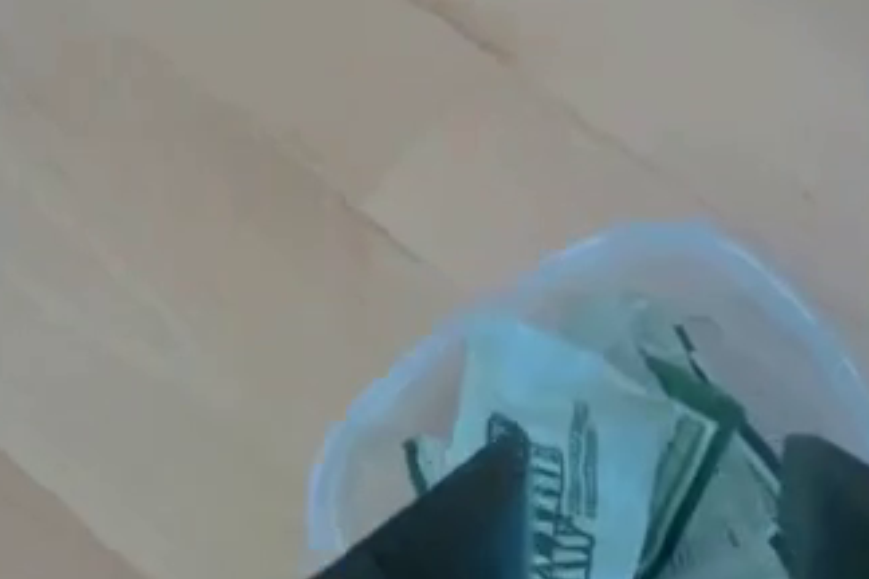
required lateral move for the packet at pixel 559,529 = left
